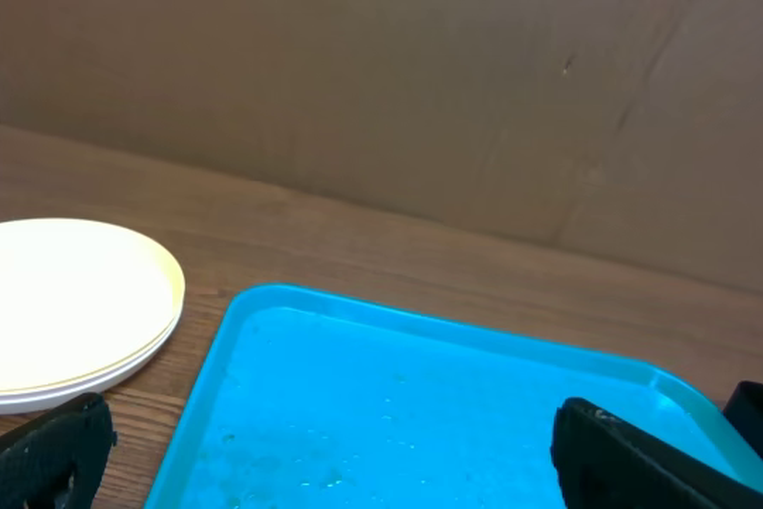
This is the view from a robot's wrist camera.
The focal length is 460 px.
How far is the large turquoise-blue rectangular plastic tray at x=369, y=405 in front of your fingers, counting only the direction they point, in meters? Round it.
approximately 0.17 m
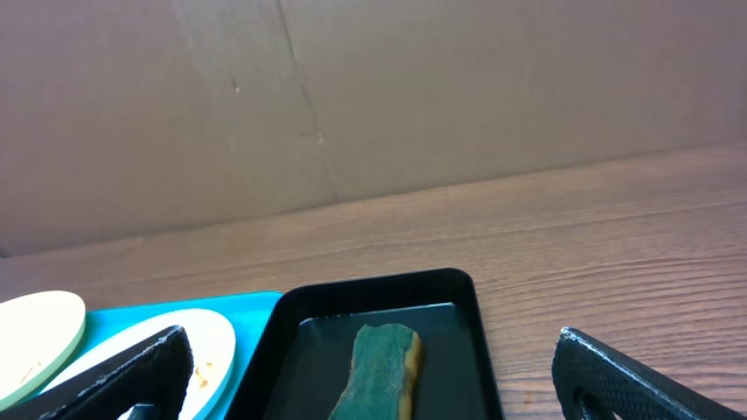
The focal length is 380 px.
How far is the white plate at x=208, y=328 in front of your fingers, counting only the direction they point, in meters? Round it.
approximately 0.23 m
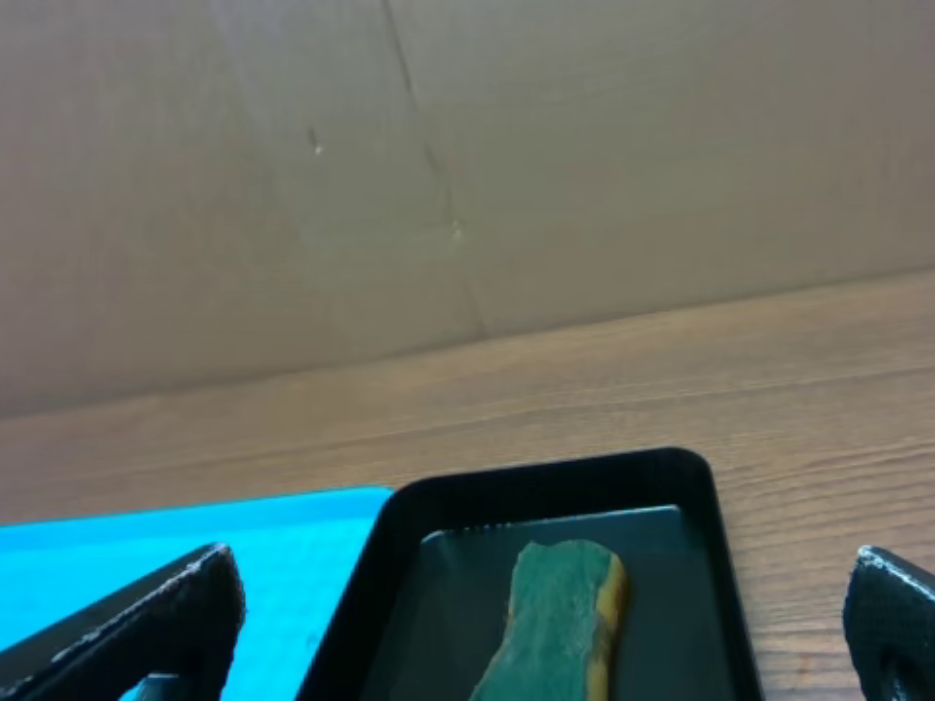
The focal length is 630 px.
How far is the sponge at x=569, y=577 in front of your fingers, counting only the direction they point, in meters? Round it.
approximately 0.15 m
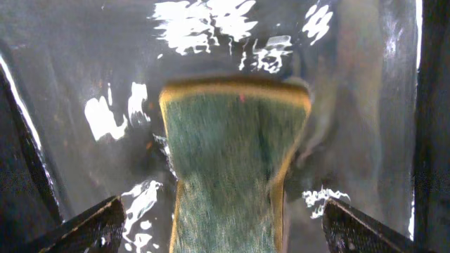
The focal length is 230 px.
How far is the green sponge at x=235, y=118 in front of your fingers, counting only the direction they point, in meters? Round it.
approximately 0.01 m
